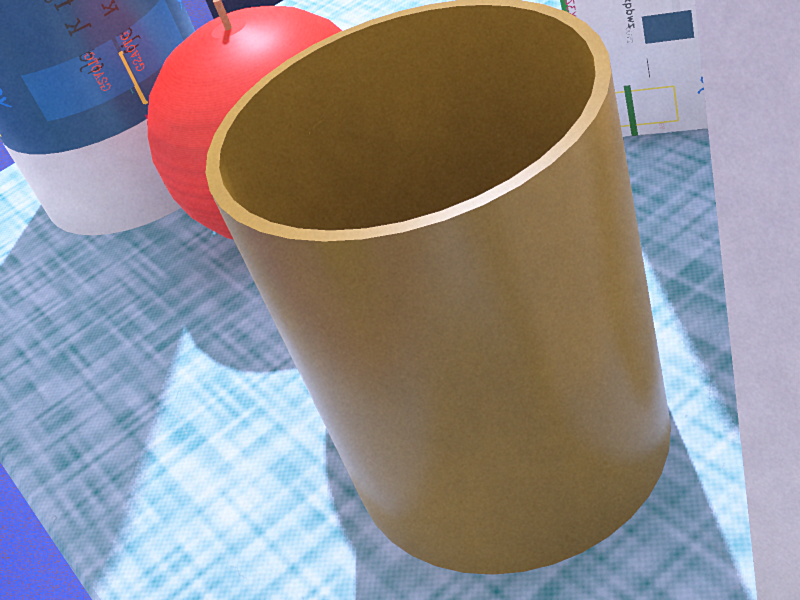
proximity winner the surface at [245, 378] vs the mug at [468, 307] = the mug at [468, 307]
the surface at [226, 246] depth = 15.3 inches
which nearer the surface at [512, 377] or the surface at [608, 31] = the surface at [512, 377]
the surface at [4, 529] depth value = 65.6 inches
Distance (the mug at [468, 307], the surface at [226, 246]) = 8.2 inches
